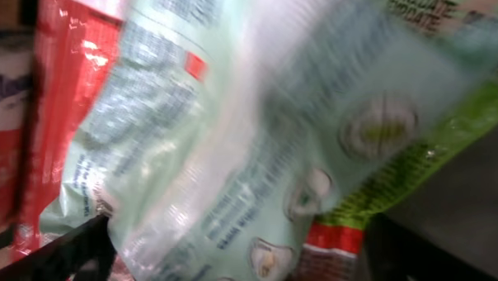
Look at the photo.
tip-to-pale green pack at (220, 151) offset (m; use signs: + is right and down and forward) = [-0.01, -0.03, +0.00]
